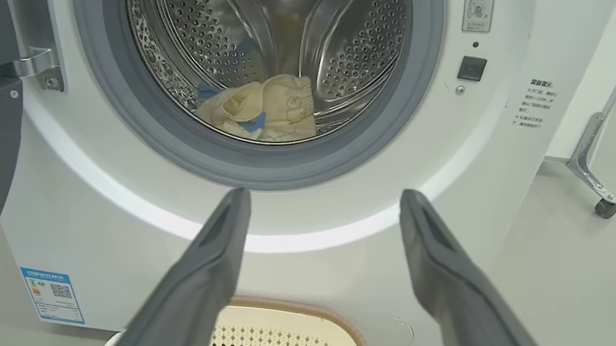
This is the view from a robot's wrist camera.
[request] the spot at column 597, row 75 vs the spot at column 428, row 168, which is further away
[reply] I'd go with the spot at column 597, row 75.
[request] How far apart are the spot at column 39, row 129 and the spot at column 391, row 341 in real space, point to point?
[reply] Somewhere around 51.5 centimeters.
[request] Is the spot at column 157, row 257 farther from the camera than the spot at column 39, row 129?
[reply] Yes
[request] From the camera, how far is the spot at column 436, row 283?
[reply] I'd say 8.7 centimeters.
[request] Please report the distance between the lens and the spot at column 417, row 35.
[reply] Maybe 33.6 centimeters.
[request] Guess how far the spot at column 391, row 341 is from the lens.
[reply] Looks like 57.7 centimeters.
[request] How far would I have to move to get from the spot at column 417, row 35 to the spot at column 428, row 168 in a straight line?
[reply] Estimated: 14.4 centimeters.
